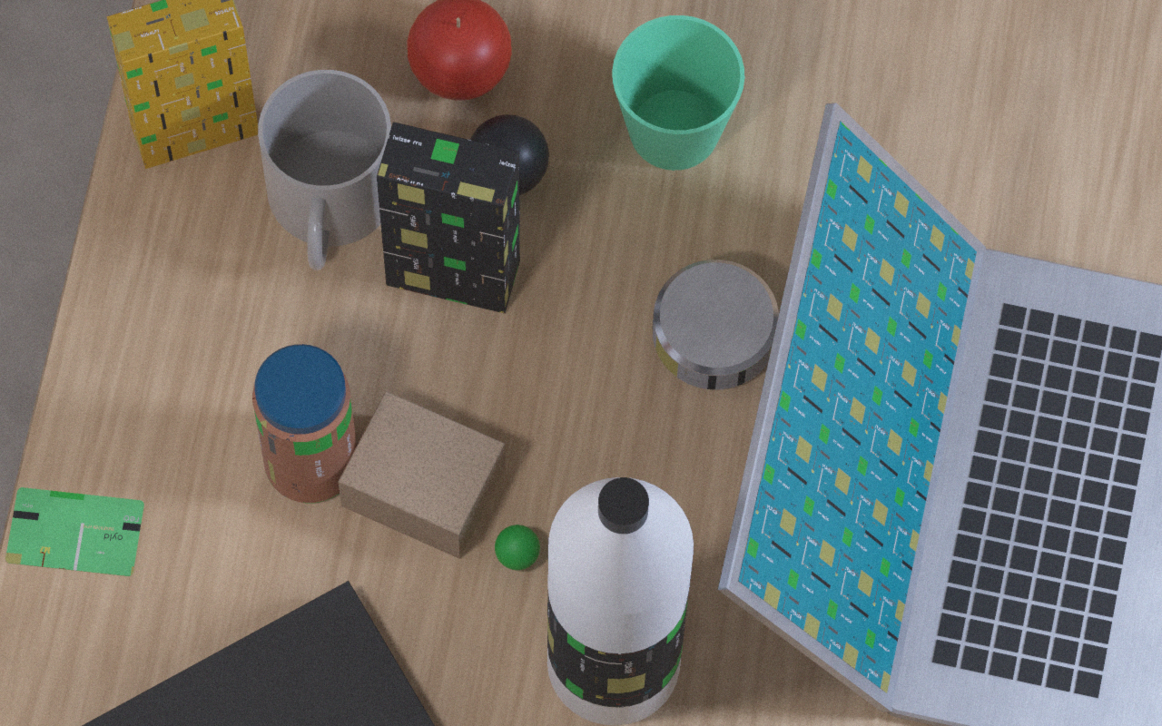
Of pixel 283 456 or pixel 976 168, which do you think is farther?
pixel 976 168

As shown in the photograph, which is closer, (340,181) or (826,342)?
(826,342)

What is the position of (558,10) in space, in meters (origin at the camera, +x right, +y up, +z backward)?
(-0.016, 0.249, -2.773)

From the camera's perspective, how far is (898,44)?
2766 millimetres

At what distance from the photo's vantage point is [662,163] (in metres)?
2.72

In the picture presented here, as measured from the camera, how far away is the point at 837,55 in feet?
9.06

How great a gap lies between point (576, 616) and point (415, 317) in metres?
0.36

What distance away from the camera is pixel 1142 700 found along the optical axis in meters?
2.58

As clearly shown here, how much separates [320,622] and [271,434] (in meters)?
0.13

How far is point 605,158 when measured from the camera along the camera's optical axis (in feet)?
8.96

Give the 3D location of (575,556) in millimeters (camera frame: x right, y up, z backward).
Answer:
(-4, -116, -2351)

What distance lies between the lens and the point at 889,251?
2.59m

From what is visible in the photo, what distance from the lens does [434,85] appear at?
2.71m

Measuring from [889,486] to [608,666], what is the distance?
246mm

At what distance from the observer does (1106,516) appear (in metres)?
2.62

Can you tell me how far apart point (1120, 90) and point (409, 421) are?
565mm

